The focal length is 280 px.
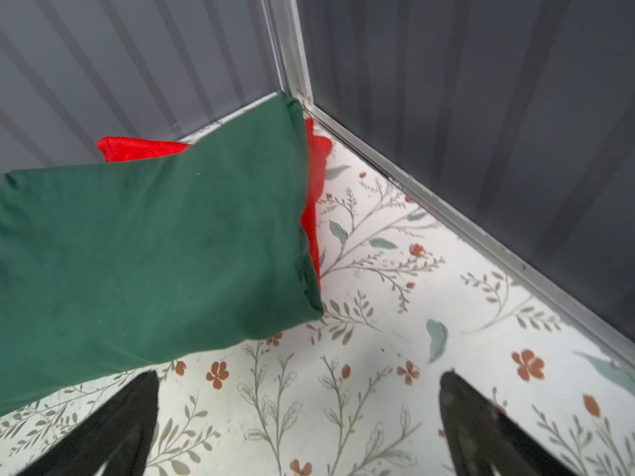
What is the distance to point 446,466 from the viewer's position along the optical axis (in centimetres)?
15.8

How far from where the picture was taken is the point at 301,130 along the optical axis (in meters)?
0.22

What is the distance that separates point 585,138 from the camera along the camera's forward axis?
0.18 m

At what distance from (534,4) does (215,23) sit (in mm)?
364

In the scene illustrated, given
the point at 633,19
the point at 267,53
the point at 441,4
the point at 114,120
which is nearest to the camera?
the point at 633,19

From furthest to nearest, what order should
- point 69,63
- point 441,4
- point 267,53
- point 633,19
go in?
point 267,53, point 69,63, point 441,4, point 633,19

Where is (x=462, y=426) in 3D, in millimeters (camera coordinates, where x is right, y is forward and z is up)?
(41, 87, -51)

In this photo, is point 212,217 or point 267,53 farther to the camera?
point 267,53

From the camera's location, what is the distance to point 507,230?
0.26m

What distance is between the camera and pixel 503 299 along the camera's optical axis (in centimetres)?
20.2

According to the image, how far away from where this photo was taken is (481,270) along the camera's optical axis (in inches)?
8.52

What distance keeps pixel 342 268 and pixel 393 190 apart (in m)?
0.09

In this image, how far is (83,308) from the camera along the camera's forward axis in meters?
0.18

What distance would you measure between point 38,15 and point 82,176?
0.615 ft

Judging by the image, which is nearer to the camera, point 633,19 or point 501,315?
point 633,19

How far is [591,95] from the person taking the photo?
164 mm

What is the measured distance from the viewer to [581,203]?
0.652ft

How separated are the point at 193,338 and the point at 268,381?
0.06 m

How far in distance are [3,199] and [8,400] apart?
0.16 metres

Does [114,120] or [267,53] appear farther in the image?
[267,53]

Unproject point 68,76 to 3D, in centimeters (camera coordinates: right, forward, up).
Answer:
(-30.4, 32.0, 18.5)

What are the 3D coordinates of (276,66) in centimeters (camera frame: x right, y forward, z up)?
(-6.8, 44.6, 26.0)

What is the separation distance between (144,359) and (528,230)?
0.30 metres
